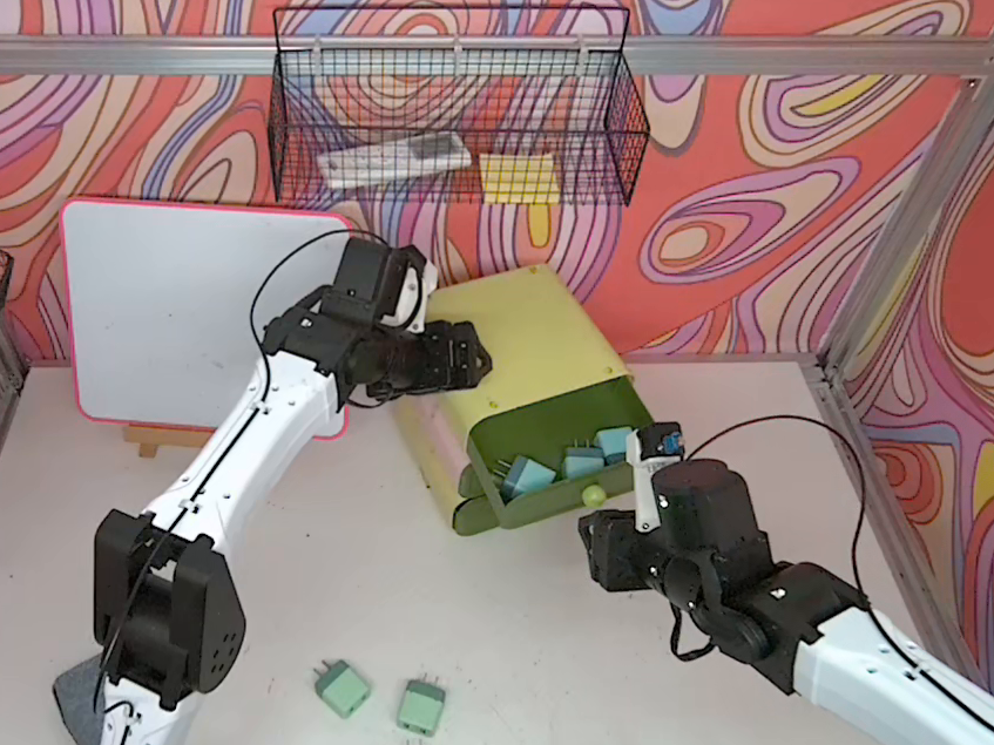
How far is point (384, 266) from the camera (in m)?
0.74
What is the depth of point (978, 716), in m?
0.49
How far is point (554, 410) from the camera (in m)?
0.90
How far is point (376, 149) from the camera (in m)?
0.90
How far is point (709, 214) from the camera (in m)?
1.09
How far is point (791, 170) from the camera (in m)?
1.04
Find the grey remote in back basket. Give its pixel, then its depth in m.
(394, 158), 0.905 m
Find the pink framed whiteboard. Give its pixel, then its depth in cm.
(168, 309), 104.1 cm
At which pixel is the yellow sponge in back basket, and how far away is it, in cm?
(533, 176), 92.8 cm
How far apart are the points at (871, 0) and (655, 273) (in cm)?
38.0
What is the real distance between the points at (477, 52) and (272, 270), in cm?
32.4
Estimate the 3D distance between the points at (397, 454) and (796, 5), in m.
0.67
